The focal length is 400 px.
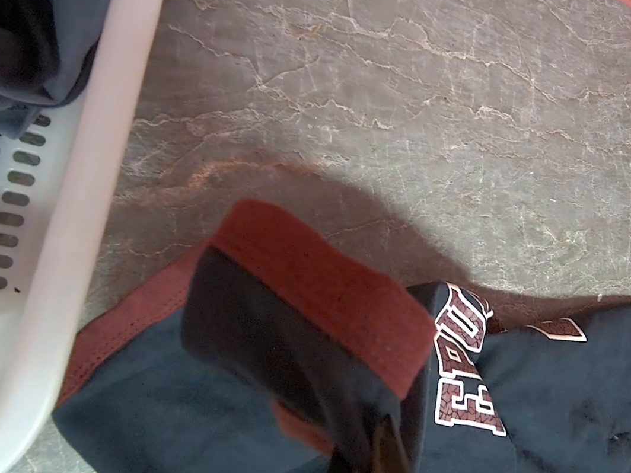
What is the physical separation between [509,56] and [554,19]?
6.9 cm

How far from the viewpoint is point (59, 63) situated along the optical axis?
0.181 m

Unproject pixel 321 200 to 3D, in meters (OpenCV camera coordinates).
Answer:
(0.005, -0.023, 0.265)

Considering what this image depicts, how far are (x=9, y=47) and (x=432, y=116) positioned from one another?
241mm

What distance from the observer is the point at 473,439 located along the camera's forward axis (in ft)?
0.884

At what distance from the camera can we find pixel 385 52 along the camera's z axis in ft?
0.914

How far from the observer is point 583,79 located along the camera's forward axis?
1.106ft

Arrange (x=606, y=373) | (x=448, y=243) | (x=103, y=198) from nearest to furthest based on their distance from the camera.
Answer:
(x=103, y=198)
(x=448, y=243)
(x=606, y=373)

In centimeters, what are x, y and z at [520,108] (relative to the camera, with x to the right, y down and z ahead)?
(17.6, -10.2, 31.4)

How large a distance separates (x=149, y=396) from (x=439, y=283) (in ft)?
0.604

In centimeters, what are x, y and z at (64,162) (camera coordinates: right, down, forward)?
(-12.9, -3.7, 22.5)

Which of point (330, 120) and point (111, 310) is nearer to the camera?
point (111, 310)

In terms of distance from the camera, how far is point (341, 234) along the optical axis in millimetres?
268

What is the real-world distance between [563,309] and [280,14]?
0.314m

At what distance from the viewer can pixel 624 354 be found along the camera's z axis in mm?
328

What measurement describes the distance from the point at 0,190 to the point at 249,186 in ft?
0.392

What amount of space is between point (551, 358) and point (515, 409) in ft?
0.161

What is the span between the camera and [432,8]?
291 mm

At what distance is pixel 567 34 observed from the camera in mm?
331

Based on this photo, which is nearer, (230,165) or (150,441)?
(150,441)

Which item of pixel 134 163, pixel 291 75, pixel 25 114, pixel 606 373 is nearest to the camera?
pixel 25 114

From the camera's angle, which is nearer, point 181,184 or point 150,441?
point 150,441

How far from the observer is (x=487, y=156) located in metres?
0.304
